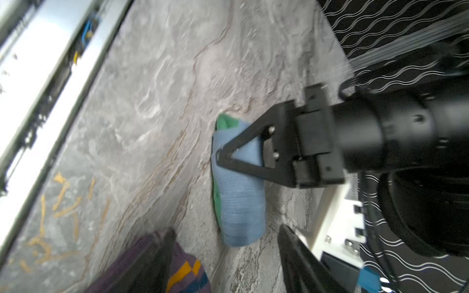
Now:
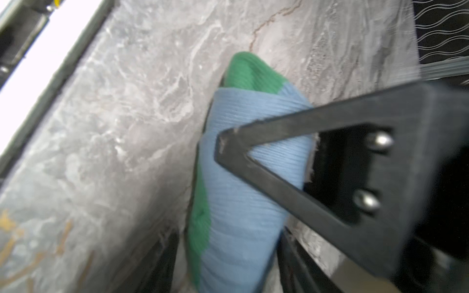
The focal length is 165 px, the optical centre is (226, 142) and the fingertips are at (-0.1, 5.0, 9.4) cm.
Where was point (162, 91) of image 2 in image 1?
[139, 100]
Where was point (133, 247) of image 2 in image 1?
[134, 197]
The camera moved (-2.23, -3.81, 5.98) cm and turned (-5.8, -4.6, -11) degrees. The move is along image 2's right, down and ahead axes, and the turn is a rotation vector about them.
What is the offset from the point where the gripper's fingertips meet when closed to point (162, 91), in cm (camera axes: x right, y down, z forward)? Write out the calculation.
Match in image 1: (139, 100)
Lens distortion: small
Corrected for the turn = (139, 100) rotated by (5.8, 4.6, 11) degrees = (163, 69)
Disparity in y = 69 - 91 = -22 px
Pixels from centre = 69 - 142 = -73 px
Depth = (focal length * move down - pixels from centre * move ahead) / disparity = (165 * (-3.81) - (-73) * 5.98) / (-22) = (-628.65 - (-436.54)) / (-22) = -192.11 / (-22) = 8.7 cm
Right of the camera ~ -3.4 cm
Down from the camera ~ -2.5 cm
From the fingertips = (right, down, depth) - fingertips = (-3.4, -2.5, 8.7) - (-0.1, 5.0, 9.4) = (-3.3, -7.5, -0.7) cm
Is that point where the fingertips would close? no
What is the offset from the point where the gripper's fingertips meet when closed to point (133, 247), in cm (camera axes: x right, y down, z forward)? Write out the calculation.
Match in image 1: (134, 197)
Lens distortion: small
Corrected for the turn = (134, 197) rotated by (5.8, 4.6, 11) degrees = (146, 161)
Disparity in y = 161 - 247 = -86 px
Pixels from centre = 161 - 142 = 19 px
Depth = (focal length * move down - pixels from centre * move ahead) / disparity = (165 * (-3.81) - 19 * 5.98) / (-86) = (-628.65 - 113.62) / (-86) = -742.27 / (-86) = 8.6 cm
Right of the camera ~ -4.8 cm
Down from the camera ~ 5.2 cm
From the fingertips = (right, down, depth) - fingertips = (-4.8, 5.2, 8.6) - (-0.1, 5.0, 9.4) = (-4.7, 0.2, -0.8) cm
Is that point where the fingertips would close? maybe
